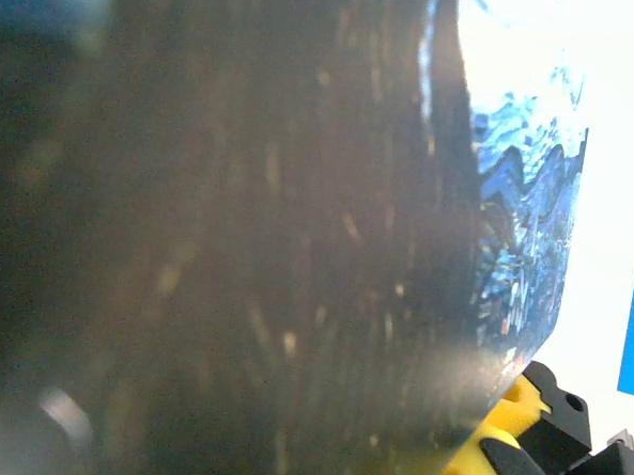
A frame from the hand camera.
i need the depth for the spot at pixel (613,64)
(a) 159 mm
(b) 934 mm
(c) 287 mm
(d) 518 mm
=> d
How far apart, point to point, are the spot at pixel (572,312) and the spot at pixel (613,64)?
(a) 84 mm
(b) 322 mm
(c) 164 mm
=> b
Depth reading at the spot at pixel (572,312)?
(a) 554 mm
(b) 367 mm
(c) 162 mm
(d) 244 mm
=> a
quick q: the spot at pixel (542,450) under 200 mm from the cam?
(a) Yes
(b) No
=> a
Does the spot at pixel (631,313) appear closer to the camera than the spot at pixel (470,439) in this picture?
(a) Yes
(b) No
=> b
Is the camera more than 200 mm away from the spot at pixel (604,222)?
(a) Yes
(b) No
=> a
